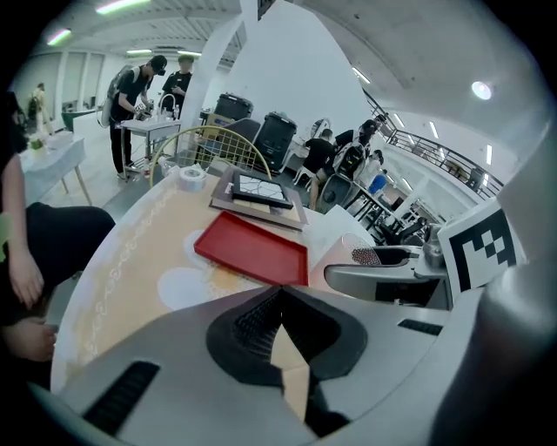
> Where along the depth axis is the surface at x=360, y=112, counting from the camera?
Approx. 2.351 m.
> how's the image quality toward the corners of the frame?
The corners fade to black, with strong fisheye distortion around the edges.
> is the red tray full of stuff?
No, it's empty.
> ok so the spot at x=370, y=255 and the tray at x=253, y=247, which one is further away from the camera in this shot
The tray.
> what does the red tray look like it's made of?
Plastic, by the look of it.
